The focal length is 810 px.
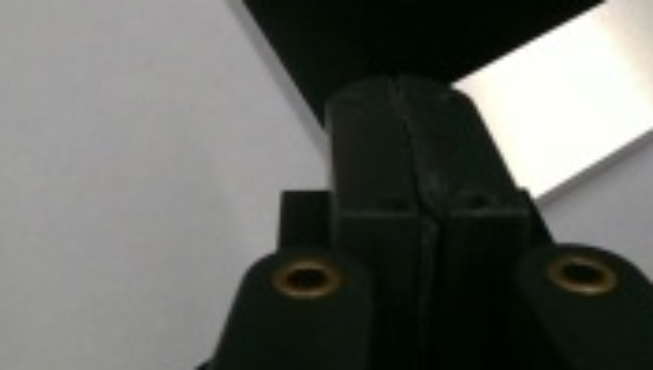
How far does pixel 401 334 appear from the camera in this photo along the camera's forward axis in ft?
0.265

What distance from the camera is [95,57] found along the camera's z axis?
0.176 meters

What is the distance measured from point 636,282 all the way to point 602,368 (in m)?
0.013

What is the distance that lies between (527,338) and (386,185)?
22 mm

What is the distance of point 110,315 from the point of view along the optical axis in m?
0.156

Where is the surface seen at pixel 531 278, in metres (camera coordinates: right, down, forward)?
(0.018, 0.008, 0.072)

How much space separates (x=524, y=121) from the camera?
0.165 meters

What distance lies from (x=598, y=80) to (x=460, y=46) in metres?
0.029

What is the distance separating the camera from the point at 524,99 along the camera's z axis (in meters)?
0.167

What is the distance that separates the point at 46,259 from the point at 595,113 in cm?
11.3

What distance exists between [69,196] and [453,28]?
0.287ft

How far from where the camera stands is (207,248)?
160mm

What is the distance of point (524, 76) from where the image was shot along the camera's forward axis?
16.9 centimetres

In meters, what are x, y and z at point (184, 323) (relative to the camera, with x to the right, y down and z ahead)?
(-0.026, 0.025, 0.155)

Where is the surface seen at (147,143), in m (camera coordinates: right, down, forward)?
(-0.037, -0.009, 0.168)

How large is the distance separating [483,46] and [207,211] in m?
0.067

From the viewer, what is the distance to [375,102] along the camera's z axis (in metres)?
0.107

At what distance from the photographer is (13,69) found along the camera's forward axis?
0.576ft
